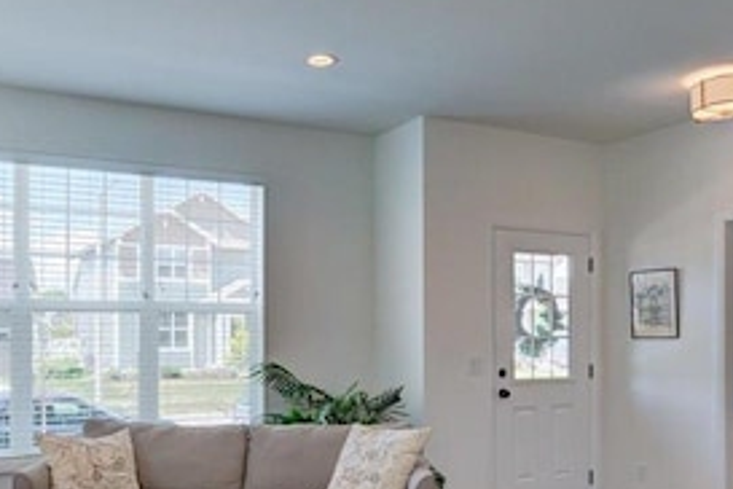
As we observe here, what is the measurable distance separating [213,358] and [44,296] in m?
1.11

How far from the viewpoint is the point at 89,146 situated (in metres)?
4.44

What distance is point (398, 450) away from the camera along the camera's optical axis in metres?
3.53

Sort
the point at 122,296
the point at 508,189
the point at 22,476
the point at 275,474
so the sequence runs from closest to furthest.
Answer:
the point at 22,476
the point at 275,474
the point at 122,296
the point at 508,189

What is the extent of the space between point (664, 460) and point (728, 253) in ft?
4.68

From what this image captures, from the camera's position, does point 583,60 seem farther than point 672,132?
No

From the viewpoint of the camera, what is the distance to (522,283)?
5271 mm

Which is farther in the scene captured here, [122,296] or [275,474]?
[122,296]

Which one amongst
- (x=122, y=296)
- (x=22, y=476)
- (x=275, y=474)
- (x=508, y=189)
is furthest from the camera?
(x=508, y=189)

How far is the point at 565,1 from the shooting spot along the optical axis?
334 cm

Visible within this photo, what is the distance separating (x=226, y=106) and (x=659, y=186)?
2.98 metres

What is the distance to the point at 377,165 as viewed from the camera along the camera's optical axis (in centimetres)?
541

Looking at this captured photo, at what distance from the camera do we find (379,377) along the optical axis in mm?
5102

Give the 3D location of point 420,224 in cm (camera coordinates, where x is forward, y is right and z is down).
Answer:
(490, 34, -10)

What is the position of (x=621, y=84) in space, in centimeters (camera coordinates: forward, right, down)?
(438, 142, -86)

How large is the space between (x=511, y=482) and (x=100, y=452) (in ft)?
9.28

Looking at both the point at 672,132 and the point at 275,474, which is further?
the point at 672,132

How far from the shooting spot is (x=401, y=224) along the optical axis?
508 centimetres

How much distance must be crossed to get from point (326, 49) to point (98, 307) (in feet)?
6.69

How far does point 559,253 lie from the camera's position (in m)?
5.46

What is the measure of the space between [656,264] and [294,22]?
3.11 metres

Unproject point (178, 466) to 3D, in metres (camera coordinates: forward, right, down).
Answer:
(3.70, -1.00, 1.18)

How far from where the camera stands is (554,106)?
188 inches
